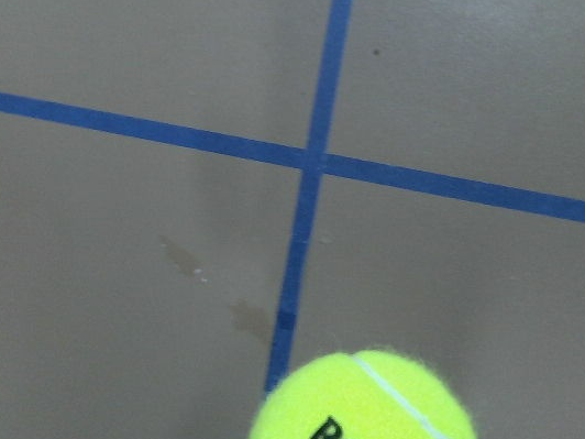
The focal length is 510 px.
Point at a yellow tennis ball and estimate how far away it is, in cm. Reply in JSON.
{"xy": [367, 406], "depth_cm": 12.6}
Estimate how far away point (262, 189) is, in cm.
23.9
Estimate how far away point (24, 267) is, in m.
0.25
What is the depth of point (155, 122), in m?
0.24
